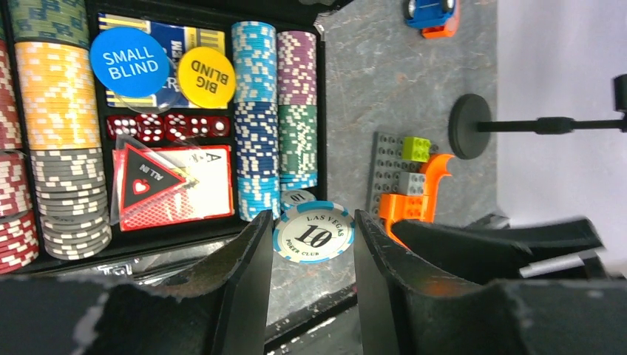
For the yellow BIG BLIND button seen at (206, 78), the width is 4.8 cm.
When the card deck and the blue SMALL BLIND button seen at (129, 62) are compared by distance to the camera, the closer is the blue SMALL BLIND button.
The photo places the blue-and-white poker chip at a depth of 14.7 cm.
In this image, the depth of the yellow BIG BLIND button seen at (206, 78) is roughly 26.4 cm.
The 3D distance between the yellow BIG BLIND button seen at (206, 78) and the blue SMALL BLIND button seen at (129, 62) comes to 5.6 cm.
